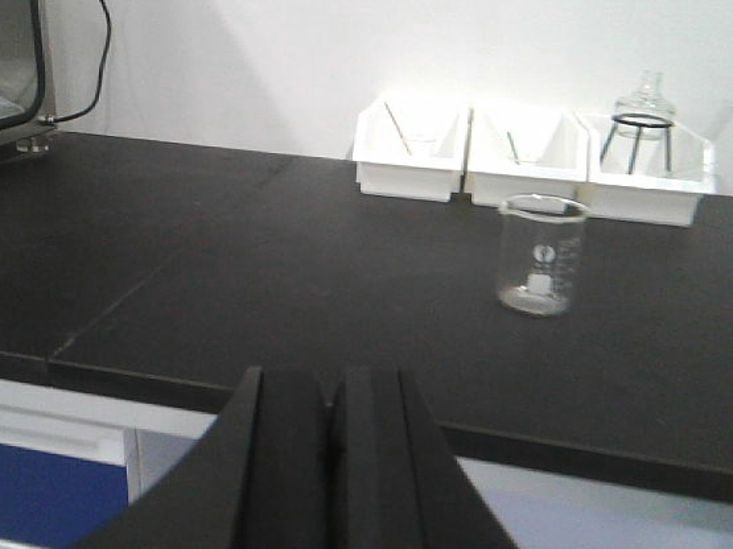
**Question:** So is pixel (460, 392) further from the camera than 30 inches, would you say? Write 1 for yes and 0 for no.
**Answer:** 0

**Question:** Who's closer to the camera, pixel (391, 215) or pixel (680, 34)?
**Answer:** Pixel (391, 215)

**Question:** Depth of pixel (452, 86) from the viewer?
**Answer:** Roughly 43.0 inches

**Question:** Estimate depth: pixel (691, 407).
**Answer:** Roughly 19.3 inches

**Question:** What is the distance between the camera and pixel (233, 374)?
**Answer:** Roughly 19.2 inches

**Question:** How far does pixel (311, 161) lie from the point of view of this shot?
**Answer:** Roughly 44.2 inches

**Question:** From pixel (452, 86), how far is pixel (460, 392)?
**Answer:** Roughly 28.7 inches

**Question:** How far is pixel (691, 407) from pixel (311, 161)?
**Answer:** Roughly 30.3 inches

